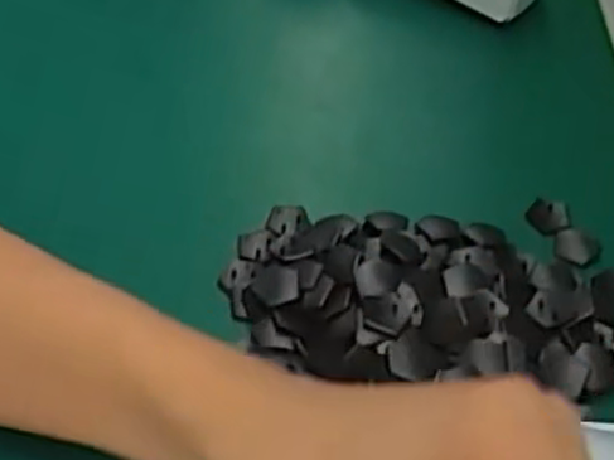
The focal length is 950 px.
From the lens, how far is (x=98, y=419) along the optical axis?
28.3 centimetres

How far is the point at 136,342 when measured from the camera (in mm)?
277

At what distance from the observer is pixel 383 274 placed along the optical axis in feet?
1.240

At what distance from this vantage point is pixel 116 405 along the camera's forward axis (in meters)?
0.276

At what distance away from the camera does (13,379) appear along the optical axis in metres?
0.299

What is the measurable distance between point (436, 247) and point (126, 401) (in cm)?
16.9

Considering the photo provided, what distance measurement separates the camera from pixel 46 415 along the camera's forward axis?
0.970ft

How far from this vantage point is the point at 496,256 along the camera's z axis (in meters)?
0.396

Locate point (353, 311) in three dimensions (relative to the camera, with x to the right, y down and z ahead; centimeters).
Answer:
(1.8, 3.2, 36.8)

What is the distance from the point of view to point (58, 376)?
0.290 m

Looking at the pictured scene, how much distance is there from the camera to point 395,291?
372 millimetres

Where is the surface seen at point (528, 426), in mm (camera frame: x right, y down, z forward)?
(51, 45, 222)

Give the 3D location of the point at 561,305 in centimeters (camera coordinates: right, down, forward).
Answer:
(9.9, 2.9, 37.4)
